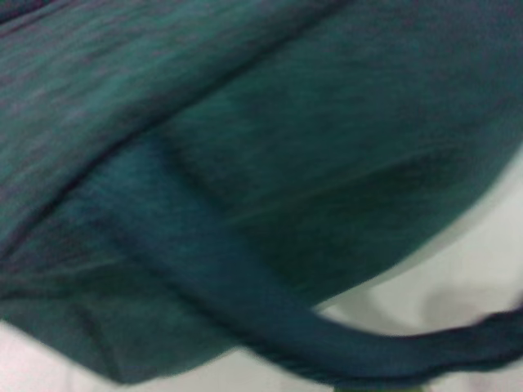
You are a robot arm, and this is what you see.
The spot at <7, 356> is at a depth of 27.1 centimetres.
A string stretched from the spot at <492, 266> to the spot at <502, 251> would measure 1.1 centimetres.
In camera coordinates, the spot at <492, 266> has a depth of 27.7 centimetres.
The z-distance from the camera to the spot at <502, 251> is 28.0 centimetres.
